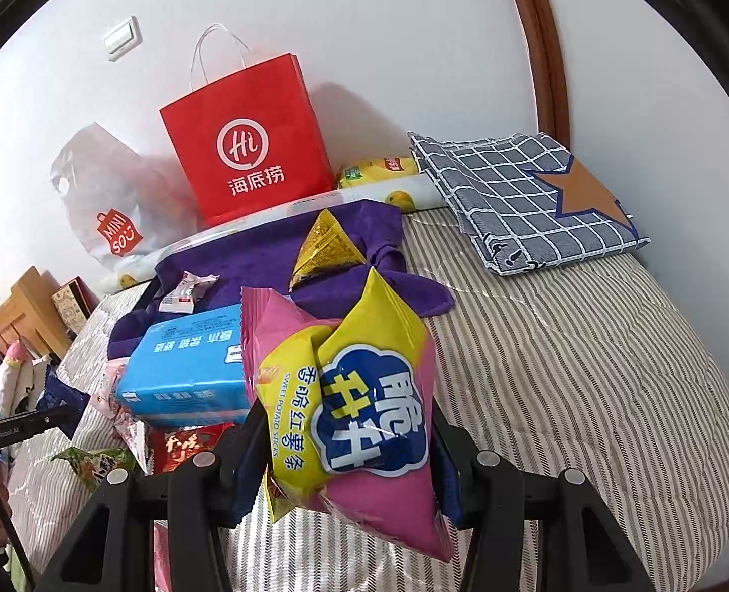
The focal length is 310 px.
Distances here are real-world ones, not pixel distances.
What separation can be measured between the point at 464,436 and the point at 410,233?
33.3cm

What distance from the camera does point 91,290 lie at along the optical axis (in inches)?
25.78

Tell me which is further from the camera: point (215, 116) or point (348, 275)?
point (215, 116)

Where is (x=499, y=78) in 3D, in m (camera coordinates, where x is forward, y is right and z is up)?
(0.456, 0.271, 0.435)

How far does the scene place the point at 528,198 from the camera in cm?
34.8

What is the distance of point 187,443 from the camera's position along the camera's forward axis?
17.6cm

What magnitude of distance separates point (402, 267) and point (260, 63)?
348 mm

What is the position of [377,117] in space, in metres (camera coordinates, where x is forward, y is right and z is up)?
(0.509, 0.028, 0.336)

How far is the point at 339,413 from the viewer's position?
0.079 meters

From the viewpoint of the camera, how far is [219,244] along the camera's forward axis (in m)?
0.422

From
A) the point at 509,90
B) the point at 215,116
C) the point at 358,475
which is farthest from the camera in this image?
the point at 509,90

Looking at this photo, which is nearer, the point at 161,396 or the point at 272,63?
the point at 161,396

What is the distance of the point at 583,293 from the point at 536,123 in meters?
0.473

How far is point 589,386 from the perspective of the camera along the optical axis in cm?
17.5

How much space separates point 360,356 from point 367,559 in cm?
13.2

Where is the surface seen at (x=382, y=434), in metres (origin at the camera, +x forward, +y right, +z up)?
(0.076, 0.005, -0.036)

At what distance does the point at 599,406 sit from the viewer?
16.1 cm

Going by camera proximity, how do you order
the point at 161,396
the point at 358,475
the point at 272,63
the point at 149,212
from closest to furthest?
1. the point at 358,475
2. the point at 161,396
3. the point at 272,63
4. the point at 149,212

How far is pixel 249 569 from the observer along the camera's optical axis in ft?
0.393

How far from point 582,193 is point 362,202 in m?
0.315

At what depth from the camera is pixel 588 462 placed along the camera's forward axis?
5.32 inches

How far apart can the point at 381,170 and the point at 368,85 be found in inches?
7.19

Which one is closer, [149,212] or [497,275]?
[497,275]
